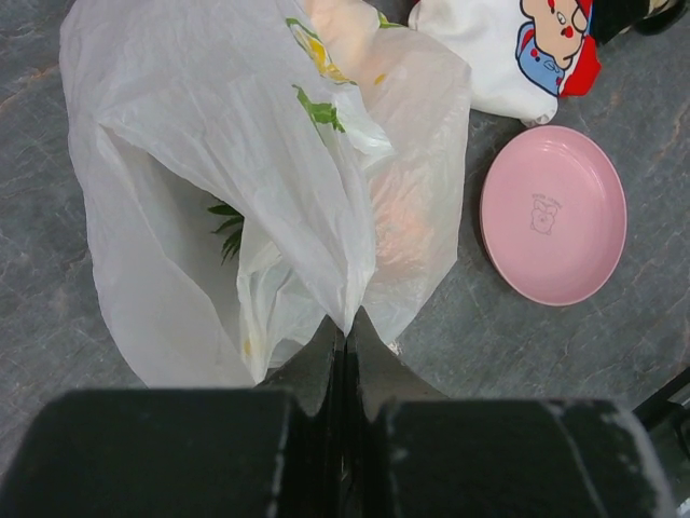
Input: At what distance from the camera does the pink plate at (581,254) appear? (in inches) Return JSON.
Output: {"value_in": 19.7}
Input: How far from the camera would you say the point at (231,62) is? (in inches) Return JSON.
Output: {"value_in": 6.2}
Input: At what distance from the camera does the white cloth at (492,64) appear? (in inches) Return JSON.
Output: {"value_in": 16.5}
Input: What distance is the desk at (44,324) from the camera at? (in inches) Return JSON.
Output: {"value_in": 13.5}
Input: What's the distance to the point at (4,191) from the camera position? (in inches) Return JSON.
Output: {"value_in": 13.2}
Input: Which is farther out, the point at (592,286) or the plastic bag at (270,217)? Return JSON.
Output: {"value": "point at (592,286)"}
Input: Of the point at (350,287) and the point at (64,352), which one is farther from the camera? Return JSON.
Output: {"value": "point at (64,352)"}
